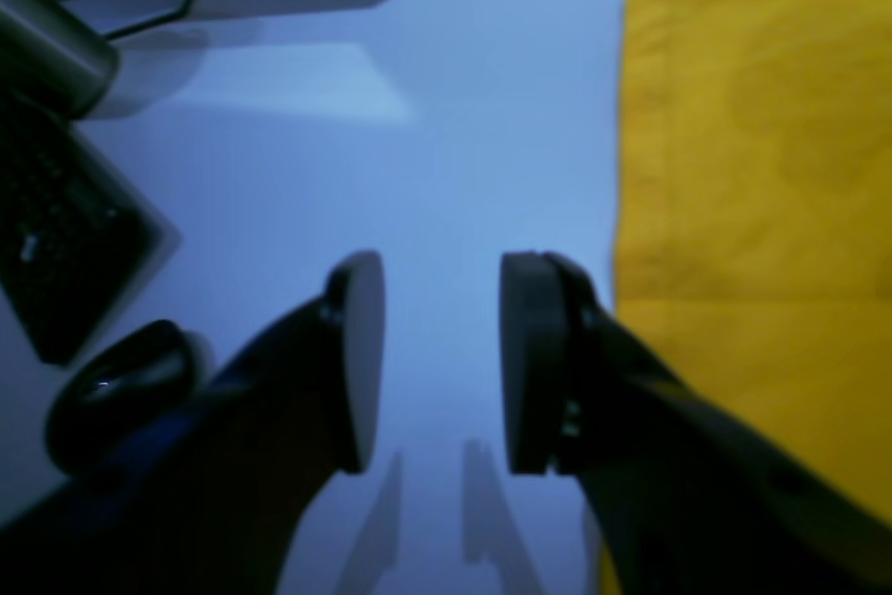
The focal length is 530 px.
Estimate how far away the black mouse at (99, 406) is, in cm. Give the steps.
Physical size ~ 10.5 cm
Opposite edges: (46, 444), (189, 343)
Size in the image = sqrt((189 - 46)**2 + (444 - 343)**2) = 175 px
Depth = focal length * physical size / size in the image = 530 * 10.5 / 175 = 31.8 cm
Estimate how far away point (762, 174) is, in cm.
21.2
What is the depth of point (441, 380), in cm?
25.1
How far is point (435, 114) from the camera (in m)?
0.31
